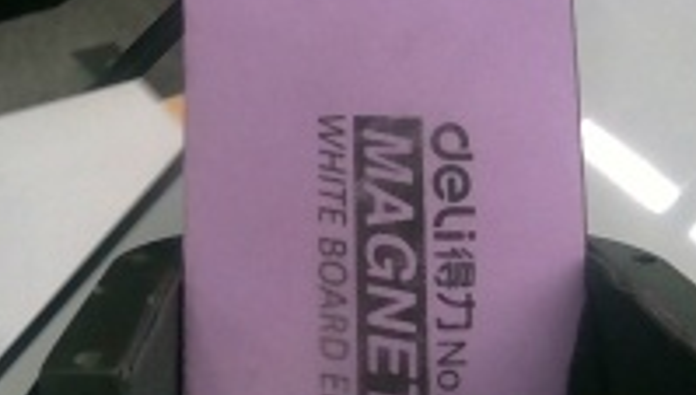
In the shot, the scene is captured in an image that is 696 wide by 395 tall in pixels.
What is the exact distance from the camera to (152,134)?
0.419 metres

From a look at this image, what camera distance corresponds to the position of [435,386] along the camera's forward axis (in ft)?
0.296

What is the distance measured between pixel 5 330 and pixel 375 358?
0.261 meters

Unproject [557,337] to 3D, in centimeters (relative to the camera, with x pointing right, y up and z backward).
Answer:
(2.5, -1.7, -9.3)

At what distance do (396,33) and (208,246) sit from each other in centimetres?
3.5

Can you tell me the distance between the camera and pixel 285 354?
0.089m

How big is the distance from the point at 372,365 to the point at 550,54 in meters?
0.045

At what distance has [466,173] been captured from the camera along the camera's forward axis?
94 millimetres

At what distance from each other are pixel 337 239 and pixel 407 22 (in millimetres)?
28

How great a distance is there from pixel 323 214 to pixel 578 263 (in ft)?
0.105

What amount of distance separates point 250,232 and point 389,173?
1.8 centimetres

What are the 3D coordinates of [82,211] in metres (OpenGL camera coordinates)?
(-0.129, -0.007, -0.363)

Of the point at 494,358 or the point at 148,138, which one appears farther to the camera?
the point at 148,138

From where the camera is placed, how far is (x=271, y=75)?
0.093m

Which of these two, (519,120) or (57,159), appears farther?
(57,159)

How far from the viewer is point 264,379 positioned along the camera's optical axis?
0.288 ft

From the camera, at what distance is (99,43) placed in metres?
1.530

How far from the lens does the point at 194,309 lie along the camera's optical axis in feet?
0.290

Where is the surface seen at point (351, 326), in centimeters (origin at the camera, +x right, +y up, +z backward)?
(0.0, -1.5, -9.0)

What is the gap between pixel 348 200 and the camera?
3.61 inches
